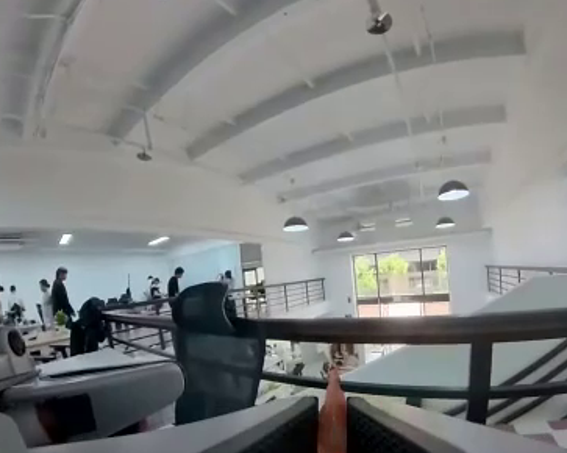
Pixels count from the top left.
Checking: how far is the surface at 514,306 from my camera right now? I need it in m.
Answer:
1.21
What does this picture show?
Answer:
It shows a bright, white, high-ceilinged office seen from an upper level, with a dark railing, a dark mesh chair and several people in the background.
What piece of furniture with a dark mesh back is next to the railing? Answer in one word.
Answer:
Chair
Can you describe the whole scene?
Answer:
This is a large white indoor space with a high, beamed ceiling and dome-shaped hanging lamps. A dark railing runs across an upper level, with a mesh-backed chair beside it and people near desks on the left. A large window at the far end looks out on greenery, and a pink-orange pointed object sits between dark gripper jaws at the bottom.
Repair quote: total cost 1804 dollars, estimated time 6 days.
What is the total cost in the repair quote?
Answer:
The total cost is 1804 dollars.
